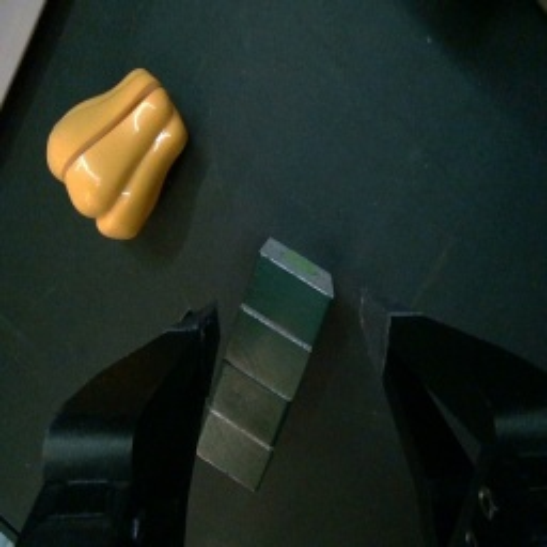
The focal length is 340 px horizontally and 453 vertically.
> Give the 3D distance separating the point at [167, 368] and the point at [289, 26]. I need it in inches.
5.1 in
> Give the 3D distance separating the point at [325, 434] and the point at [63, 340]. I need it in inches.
6.4 in
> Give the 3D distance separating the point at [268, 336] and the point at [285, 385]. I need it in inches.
0.7 in
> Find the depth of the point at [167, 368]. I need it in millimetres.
92 mm
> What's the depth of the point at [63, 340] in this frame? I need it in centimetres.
20.2 cm
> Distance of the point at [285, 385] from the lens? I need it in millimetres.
138 mm
